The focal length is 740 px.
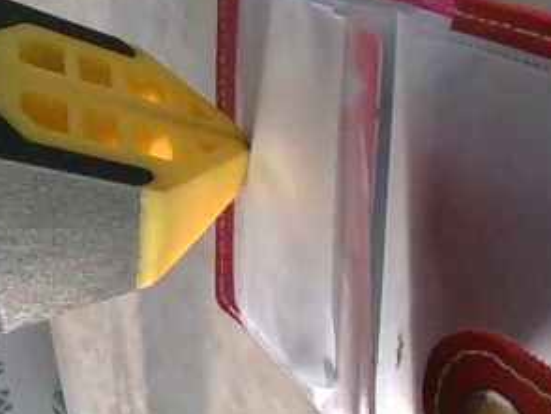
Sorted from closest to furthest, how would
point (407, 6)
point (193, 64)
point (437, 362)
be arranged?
point (437, 362) < point (407, 6) < point (193, 64)

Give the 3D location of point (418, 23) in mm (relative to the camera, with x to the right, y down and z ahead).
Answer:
(24, -31, 121)

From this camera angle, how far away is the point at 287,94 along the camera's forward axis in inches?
6.43

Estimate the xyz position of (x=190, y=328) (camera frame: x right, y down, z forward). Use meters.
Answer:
(-0.032, 0.046, 0.286)

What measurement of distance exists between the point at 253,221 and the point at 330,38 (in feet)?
0.200

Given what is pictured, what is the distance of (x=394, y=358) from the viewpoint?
14.2 centimetres

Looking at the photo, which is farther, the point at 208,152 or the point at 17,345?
the point at 17,345

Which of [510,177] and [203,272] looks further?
[203,272]

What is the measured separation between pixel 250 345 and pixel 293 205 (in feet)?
0.267

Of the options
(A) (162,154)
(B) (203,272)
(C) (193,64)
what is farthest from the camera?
(B) (203,272)

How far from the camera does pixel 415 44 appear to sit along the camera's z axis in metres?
0.123

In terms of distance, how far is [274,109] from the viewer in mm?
170

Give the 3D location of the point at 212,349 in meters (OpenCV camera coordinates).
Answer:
(-0.022, 0.051, 0.268)

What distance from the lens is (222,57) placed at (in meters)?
0.195

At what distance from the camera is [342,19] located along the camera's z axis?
0.139 metres

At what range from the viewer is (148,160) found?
0.162m

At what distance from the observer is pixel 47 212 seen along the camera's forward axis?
0.154 m

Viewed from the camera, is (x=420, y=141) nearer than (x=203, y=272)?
Yes

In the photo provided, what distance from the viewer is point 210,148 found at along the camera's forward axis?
0.179 meters

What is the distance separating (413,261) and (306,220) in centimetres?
3.7

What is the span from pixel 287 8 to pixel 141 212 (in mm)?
53

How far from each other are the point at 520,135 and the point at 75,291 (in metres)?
0.111
